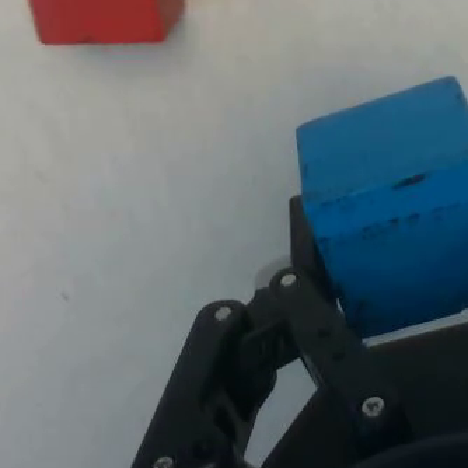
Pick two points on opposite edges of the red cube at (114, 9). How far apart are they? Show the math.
True span ≈ 6.2 cm
Endpoints: (31, 9), (184, 9)
Apparent span = 184 - 31 = 153 px
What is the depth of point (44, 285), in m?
0.45
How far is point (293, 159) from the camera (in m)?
0.40
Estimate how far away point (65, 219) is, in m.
0.42
